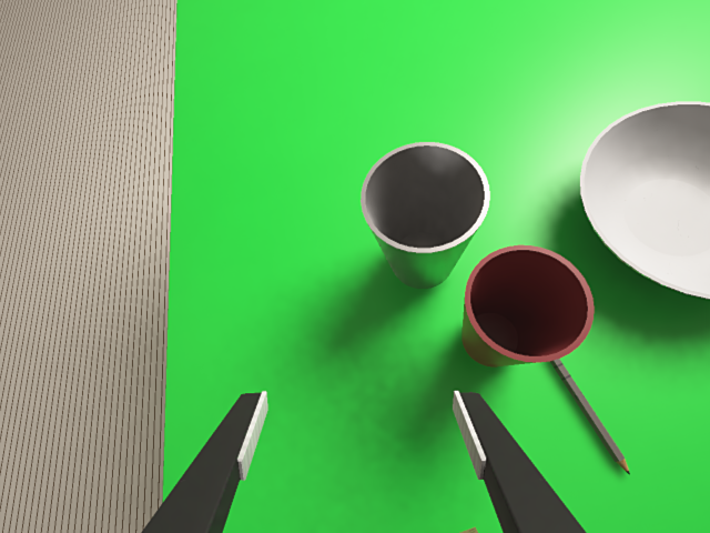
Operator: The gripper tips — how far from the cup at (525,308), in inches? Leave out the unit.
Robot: 8.5
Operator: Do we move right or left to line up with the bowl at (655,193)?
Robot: right
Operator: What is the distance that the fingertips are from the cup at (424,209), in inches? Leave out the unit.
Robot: 9.5
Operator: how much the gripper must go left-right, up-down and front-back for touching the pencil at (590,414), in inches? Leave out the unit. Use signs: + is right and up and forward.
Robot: 6.7, -4.9, 5.6
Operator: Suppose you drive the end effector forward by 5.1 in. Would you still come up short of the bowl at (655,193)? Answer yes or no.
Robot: yes
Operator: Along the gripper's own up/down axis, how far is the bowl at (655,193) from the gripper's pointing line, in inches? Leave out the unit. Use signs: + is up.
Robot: 0.9
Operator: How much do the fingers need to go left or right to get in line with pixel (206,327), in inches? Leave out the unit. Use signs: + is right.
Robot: -5.5
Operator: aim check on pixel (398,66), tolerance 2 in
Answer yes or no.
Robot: no
